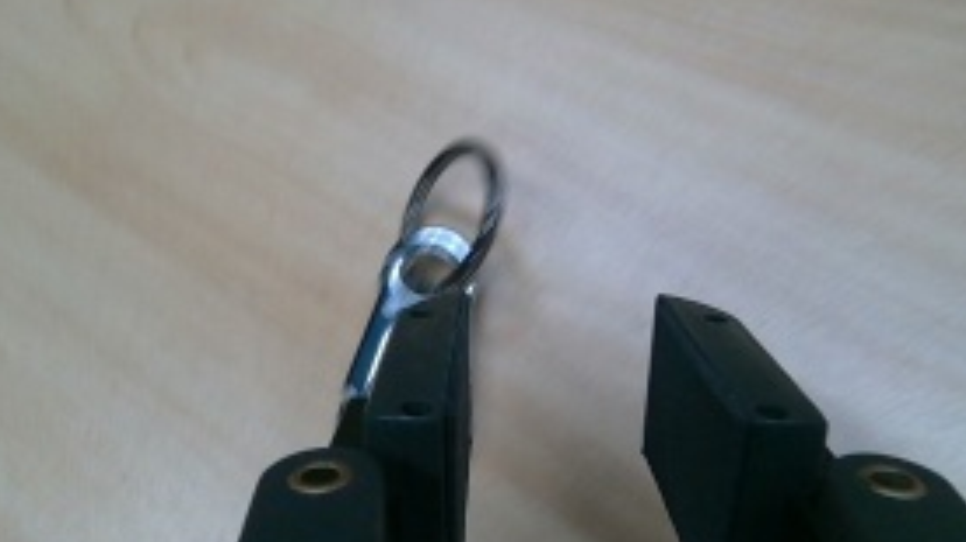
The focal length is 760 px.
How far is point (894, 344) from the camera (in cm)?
12.7
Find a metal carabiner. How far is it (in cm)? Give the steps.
Location: (432, 267)
Edges: (387, 261), (465, 292)
Span in the image = sqrt((465 - 387)^2 + (292 - 261)^2) = 84 px
Real span: about 1.7 cm
Distance from the camera = focal length * real span / span in the image = 760 * 1.7 / 84 = 15.4 cm
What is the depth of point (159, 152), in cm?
17.6
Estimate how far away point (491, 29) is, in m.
0.171
